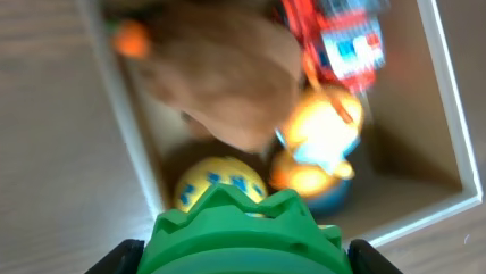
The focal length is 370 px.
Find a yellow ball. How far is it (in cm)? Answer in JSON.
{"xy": [228, 171], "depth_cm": 24.4}
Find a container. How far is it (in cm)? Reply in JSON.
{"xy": [415, 187], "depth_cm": 26.5}
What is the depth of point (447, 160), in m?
0.238
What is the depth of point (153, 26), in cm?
22.6
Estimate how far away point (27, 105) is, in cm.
27.1
